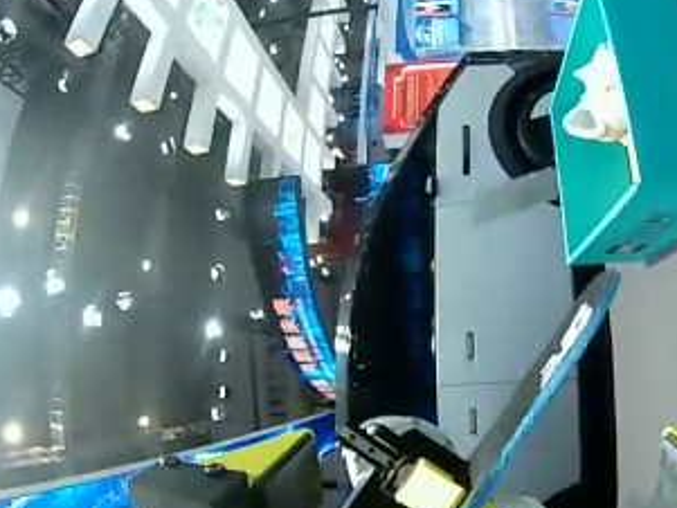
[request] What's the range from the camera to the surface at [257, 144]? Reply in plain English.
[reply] Estimated at 7.11 metres.
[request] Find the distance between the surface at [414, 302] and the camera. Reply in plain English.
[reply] That's 2.82 metres.
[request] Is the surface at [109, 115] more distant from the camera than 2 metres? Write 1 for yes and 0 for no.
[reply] 1
